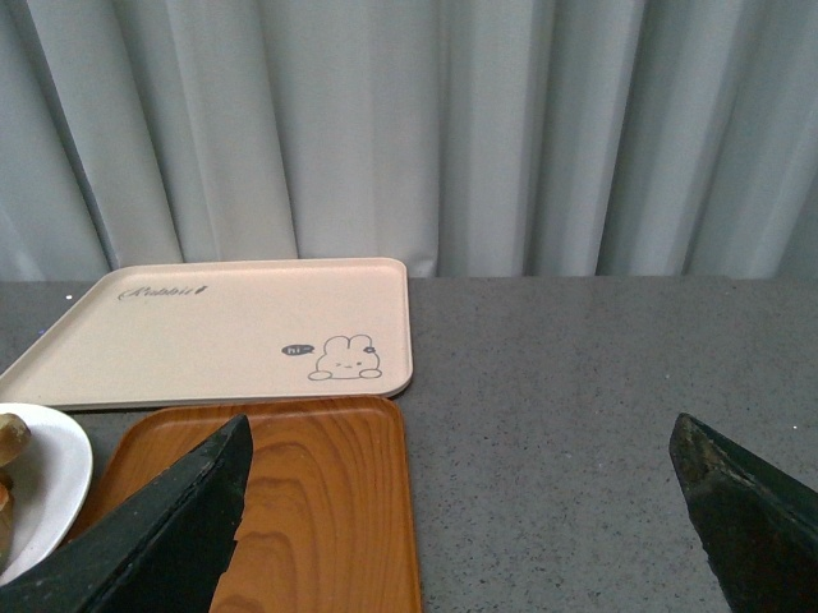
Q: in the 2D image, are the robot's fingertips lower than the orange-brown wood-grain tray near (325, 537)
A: no
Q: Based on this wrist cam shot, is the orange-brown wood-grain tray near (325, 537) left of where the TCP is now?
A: yes
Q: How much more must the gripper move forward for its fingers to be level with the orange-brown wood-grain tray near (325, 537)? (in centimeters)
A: 13.6 cm
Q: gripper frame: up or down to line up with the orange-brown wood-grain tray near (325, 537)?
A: down
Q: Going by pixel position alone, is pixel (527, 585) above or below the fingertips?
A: below
